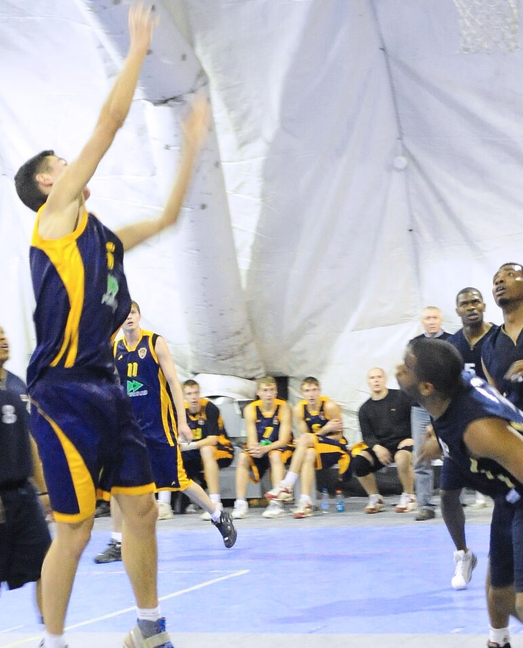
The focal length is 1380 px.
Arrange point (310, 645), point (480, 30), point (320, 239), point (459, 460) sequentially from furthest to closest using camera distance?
point (320, 239) → point (480, 30) → point (310, 645) → point (459, 460)

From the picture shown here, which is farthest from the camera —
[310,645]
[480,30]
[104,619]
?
[480,30]

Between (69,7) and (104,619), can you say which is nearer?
(104,619)

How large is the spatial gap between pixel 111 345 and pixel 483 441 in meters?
1.51

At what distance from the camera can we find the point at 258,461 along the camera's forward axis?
1376cm

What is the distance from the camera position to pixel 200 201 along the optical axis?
13408mm

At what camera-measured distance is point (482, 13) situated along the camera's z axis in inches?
480

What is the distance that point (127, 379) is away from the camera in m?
9.93

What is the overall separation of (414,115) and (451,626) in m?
7.98

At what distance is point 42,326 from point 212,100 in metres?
9.26

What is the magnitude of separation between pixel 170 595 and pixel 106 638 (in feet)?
4.49

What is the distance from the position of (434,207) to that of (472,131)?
0.94 meters

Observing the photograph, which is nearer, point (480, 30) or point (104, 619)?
point (104, 619)

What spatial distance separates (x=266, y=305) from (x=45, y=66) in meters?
3.54

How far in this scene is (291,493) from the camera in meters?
13.5

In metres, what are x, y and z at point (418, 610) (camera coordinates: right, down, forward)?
(0.85, 1.54, 7.43)

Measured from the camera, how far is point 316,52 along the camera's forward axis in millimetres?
13608

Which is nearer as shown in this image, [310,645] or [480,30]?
[310,645]

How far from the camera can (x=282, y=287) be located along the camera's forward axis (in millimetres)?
14693

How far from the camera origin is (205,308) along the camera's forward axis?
1416 centimetres

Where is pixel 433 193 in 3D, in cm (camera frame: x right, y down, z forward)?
(178, -135, 1413)

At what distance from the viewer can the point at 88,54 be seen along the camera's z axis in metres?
14.5

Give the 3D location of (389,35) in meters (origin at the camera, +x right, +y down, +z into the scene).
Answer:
(1.28, -2.91, 13.68)
